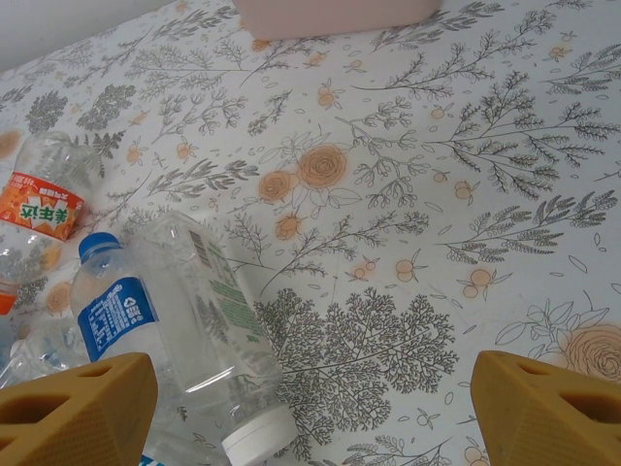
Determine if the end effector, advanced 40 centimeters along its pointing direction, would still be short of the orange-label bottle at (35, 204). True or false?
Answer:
false
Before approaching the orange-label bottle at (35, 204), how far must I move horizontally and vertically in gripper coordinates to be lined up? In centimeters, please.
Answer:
22.7 centimeters to the left; 4.5 centimeters down
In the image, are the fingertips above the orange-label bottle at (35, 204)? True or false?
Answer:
false
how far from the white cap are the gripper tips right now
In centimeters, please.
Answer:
about 13.0 centimeters
